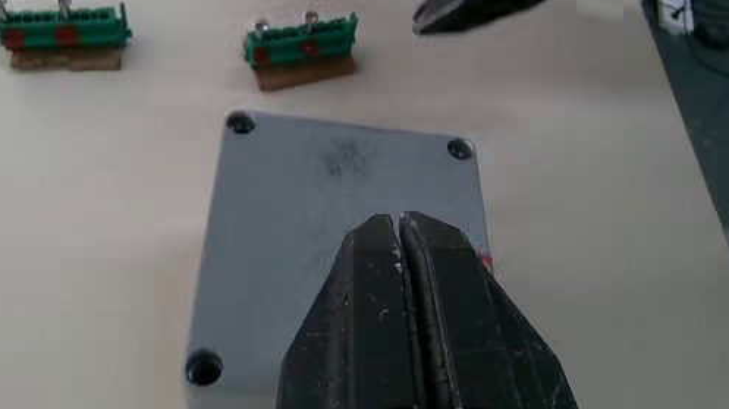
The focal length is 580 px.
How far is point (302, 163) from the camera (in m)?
0.156
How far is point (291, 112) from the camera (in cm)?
23.8
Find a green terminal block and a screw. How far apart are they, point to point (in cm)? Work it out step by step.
Green terminal block: at (269, 47), depth ≈ 23.5 cm
Screw: at (63, 0), depth ≈ 21.7 cm
Difference across the image ≈ 7.7 cm
Depth difference = 23.5 − 21.7 = 1.8 cm
Straight-line distance = √(difference across the image² + depth difference²) = √(7.7² + 1.8²) = 7.9 cm
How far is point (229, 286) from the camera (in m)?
0.134
